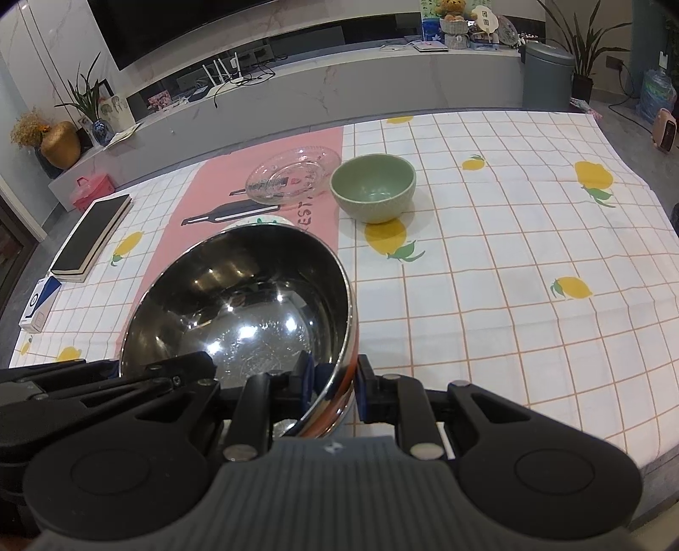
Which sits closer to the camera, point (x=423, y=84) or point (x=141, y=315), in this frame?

Point (x=141, y=315).

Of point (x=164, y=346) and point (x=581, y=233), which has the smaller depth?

Point (x=164, y=346).

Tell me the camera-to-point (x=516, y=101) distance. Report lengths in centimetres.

Around 124cm.

